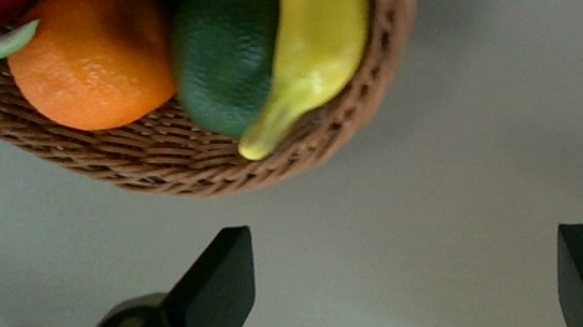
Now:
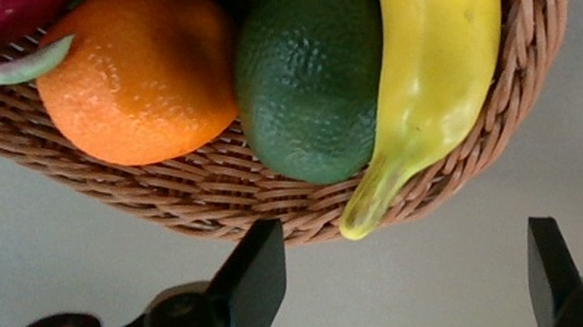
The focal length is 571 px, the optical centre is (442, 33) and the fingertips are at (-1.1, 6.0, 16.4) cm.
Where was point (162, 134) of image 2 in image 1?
[110, 98]
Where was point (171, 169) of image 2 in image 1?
[122, 138]
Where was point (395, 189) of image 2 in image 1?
[285, 122]
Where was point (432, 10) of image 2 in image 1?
out of view
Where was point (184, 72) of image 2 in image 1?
[128, 50]
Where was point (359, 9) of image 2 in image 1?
out of view
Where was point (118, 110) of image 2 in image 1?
[74, 79]
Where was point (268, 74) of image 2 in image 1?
[192, 44]
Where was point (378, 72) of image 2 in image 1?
[275, 38]
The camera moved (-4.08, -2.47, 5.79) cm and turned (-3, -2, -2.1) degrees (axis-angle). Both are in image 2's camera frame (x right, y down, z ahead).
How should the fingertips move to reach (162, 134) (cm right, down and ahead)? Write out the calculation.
Match in image 1: (110, 98)
Lens distortion: small
Without the rotation = (110, 98) rotated by (3, 2, 2.1) degrees = (136, 55)
Parallax in y = 55 - 134 = -79 px
Pixels from centre = 55 - 33 = 22 px
Depth = (focal length * move down - pixels from centre * move ahead) / parallax = (571 * (-2.47) - 22 * 5.79) / (-79) = (-1410.37 - 127.38) / (-79) = -1537.75 / (-79) = 19.5 cm
Right of the camera = (x - centre x) * depth / focal length = (162 - 442) * 19.5 / 571 = -9.6 cm
Down from the camera = (y - centre y) * depth / focal length = (134 - 33) * 19.5 / 571 = 3.4 cm
From the fingertips = (right, down, depth) - fingertips = (-9.6, 3.4, 19.5) - (-1.1, 6.0, 16.4) = (-8.5, -2.6, 3.1) cm
Between the fingers? no
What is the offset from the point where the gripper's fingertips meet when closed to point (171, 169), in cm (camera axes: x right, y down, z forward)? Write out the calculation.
Match in image 1: (122, 138)
Lens distortion: small
Without the rotation = (122, 138) rotated by (3, 2, 2.1) degrees = (147, 95)
Parallax in y = 95 - 169 = -74 px
Pixels from centre = 95 - 33 = 62 px
Depth = (focal length * move down - pixels from centre * move ahead) / parallax = (571 * (-2.47) - 62 * 5.79) / (-74) = (-1410.37 - 358.98) / (-74) = -1769.35 / (-74) = 23.9 cm
Right of the camera ≈ -11.5 cm
Down from the camera ≈ 5.8 cm
From the fingertips = (right, down, depth) - fingertips = (-11.5, 5.8, 23.9) - (-1.1, 6.0, 16.4) = (-10.4, -0.2, 7.5) cm
Between the fingers? no
